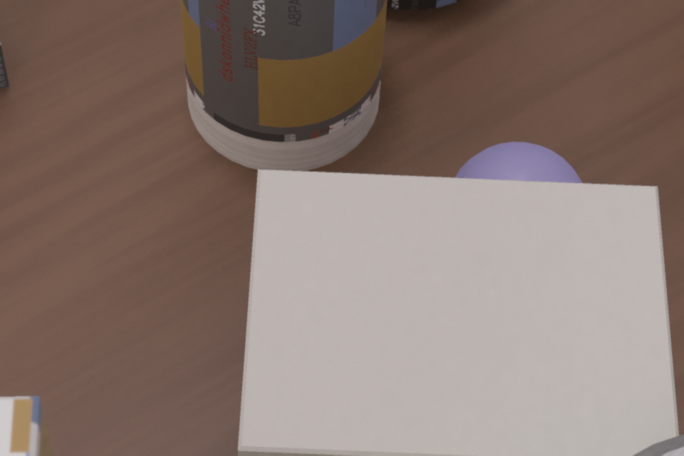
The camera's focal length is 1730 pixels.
What's the camera depth reading for the spot at pixel x=338, y=102? Answer in cm. Reply in plain English.
Answer:
It's about 48.4 cm away.
What distance is the spot at pixel x=610, y=388 from the camera at? Answer in cm. Reply in plain English.
Answer:
Maybe 38.8 cm.
What distance is the spot at pixel x=626, y=444 from the camera at? Answer in cm. Reply in plain English.
Answer:
Its depth is about 38.0 cm.
How far away does the spot at pixel x=263, y=335 sit from the point where this was shot? Answer in cm. Reply in plain English.
Answer:
Somewhere near 39.2 cm.
How far is the spot at pixel x=174, y=22 from me, looking through this camera? Answer in cm. Reply in plain English.
Answer:
Its depth is about 53.5 cm.
